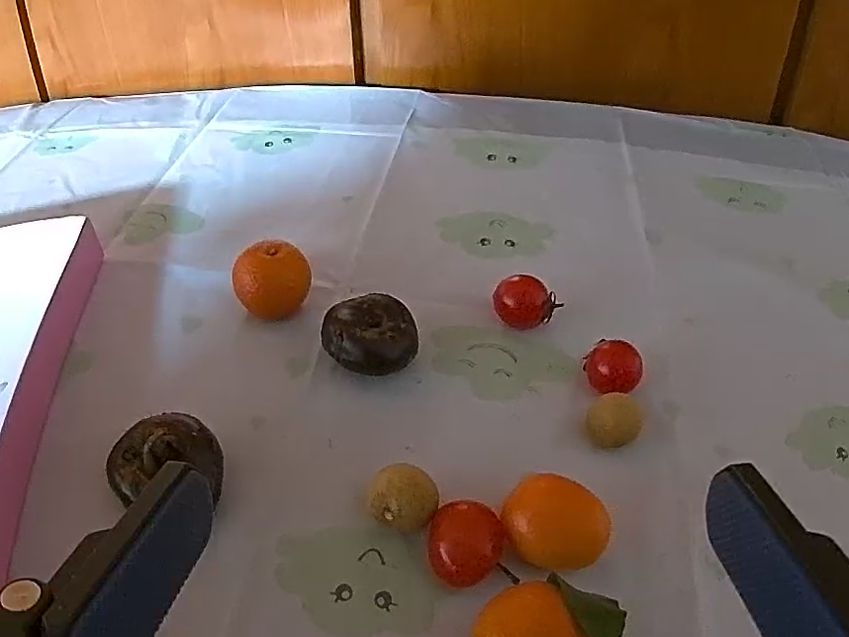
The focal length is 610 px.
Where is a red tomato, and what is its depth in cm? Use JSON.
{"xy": [462, 531], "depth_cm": 19.6}
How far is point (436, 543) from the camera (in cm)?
19.6
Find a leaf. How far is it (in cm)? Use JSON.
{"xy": [600, 616], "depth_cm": 15.7}
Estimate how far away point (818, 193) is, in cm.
41.5
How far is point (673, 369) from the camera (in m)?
0.284
